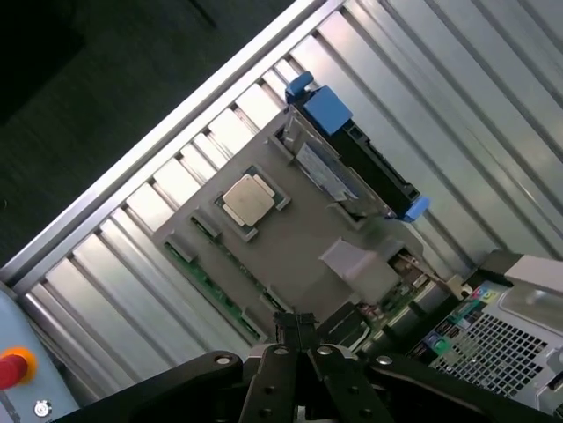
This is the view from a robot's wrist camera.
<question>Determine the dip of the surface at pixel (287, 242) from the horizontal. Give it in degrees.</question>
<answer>1°.</answer>
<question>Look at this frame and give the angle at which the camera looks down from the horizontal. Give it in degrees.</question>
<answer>88°.</answer>
